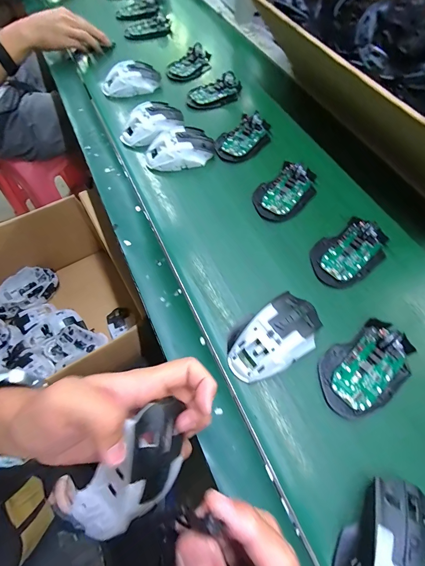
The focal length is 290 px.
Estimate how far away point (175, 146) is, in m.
0.466
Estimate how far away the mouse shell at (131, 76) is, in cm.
58.3
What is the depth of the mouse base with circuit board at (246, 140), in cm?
50.8
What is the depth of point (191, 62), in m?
0.620
